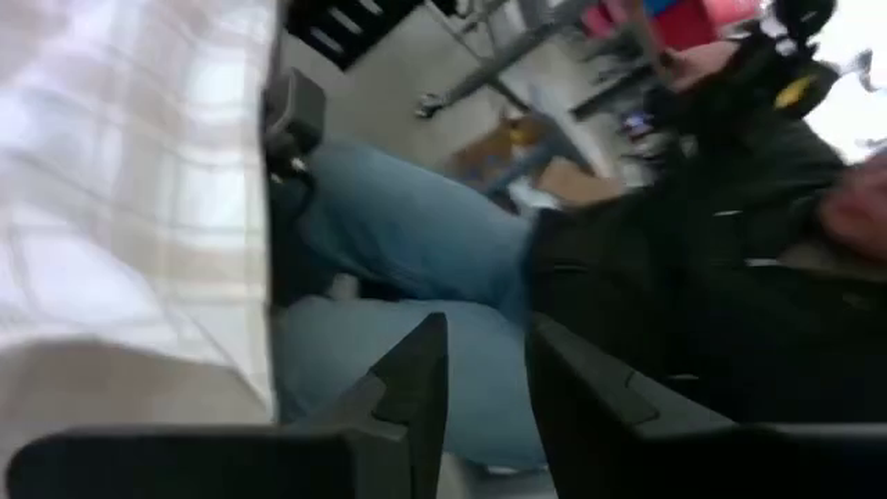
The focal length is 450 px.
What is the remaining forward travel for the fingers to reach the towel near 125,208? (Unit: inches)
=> 4.2 in
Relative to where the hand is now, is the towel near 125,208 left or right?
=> left
